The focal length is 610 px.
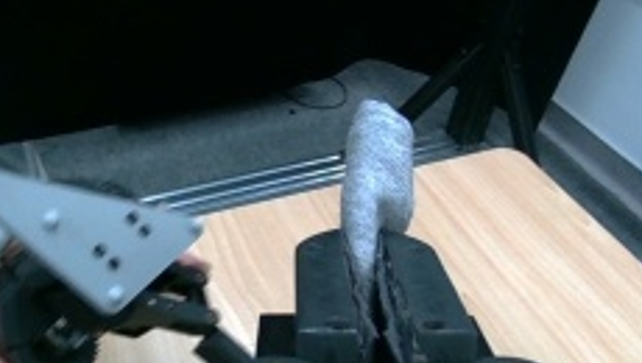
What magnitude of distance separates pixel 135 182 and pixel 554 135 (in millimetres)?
1184

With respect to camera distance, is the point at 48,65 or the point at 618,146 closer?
the point at 48,65

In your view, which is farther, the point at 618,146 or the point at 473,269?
the point at 618,146

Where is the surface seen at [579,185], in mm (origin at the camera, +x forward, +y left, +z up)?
(1657, -698, -15)

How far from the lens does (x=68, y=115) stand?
1.469 m

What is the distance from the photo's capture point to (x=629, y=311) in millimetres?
506

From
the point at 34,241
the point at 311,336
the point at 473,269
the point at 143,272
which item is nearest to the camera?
the point at 311,336

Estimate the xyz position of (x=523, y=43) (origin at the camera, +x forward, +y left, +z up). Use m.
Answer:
(1.515, -0.489, 0.330)

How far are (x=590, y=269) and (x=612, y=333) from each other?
72 millimetres

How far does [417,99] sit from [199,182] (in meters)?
0.579

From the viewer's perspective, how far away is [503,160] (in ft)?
2.143

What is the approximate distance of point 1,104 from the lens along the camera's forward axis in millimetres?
1372

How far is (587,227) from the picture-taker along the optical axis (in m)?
0.582

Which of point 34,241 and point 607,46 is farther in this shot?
point 607,46

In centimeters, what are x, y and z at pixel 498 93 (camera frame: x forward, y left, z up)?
(159.1, -45.3, 22.1)

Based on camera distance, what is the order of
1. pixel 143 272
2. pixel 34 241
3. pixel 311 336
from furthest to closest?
pixel 143 272, pixel 34 241, pixel 311 336

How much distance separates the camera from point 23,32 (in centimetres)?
129.2

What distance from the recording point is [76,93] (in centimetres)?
144.0

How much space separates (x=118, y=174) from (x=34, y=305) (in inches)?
49.96

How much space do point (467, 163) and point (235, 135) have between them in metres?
1.065

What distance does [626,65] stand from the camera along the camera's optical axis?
5.149 feet

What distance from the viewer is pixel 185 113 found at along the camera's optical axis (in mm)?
1648

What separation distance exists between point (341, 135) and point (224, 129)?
31.8cm
